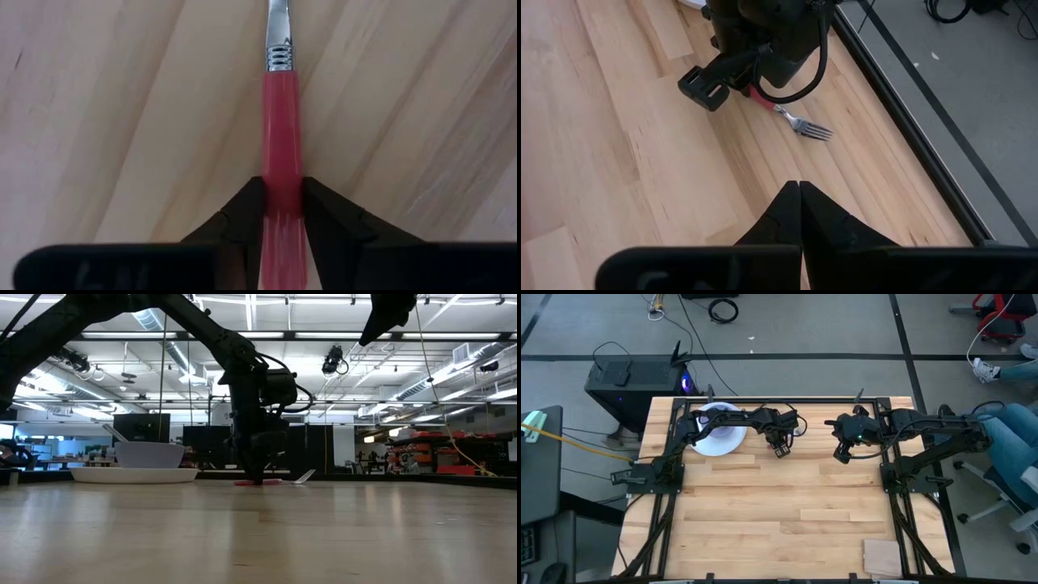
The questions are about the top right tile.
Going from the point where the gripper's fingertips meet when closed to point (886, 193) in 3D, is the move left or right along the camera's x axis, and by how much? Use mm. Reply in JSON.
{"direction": "right", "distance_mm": 151}

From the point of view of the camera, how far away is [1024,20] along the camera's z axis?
1964 millimetres

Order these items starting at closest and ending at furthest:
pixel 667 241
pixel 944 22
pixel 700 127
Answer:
1. pixel 667 241
2. pixel 700 127
3. pixel 944 22

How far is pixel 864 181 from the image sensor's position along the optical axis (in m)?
0.387

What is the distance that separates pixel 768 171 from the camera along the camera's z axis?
369 millimetres

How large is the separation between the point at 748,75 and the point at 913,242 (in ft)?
1.066

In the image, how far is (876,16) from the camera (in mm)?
1720

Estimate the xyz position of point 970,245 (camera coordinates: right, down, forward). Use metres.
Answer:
(0.284, 0.145, 0.380)

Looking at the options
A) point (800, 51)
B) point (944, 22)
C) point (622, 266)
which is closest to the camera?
point (622, 266)

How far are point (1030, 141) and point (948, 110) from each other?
1.797 ft

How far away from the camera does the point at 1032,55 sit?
1842mm

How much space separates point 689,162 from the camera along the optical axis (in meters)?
0.355

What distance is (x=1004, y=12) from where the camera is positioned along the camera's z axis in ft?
6.425

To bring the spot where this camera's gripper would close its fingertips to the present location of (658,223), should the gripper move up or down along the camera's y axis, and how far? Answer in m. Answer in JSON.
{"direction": "down", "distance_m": 0.077}

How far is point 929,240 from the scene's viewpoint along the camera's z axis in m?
0.372

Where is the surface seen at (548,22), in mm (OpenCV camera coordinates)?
(-346, -189, 391)

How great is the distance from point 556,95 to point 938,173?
22.22 inches

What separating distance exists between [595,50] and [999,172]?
1.886 meters

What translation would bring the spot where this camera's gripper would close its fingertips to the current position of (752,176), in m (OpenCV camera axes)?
(-0.045, 0.023, 0.253)

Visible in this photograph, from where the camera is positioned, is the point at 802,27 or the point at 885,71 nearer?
the point at 802,27

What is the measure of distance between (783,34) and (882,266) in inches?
8.70

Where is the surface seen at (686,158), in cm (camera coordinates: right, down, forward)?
(-12.4, 1.7, 35.6)

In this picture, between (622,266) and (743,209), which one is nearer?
(622,266)

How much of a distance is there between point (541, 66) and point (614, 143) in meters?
0.160

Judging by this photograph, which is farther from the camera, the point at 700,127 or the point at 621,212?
the point at 700,127

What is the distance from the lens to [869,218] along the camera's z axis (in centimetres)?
36.9

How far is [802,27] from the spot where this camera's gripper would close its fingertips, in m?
0.173
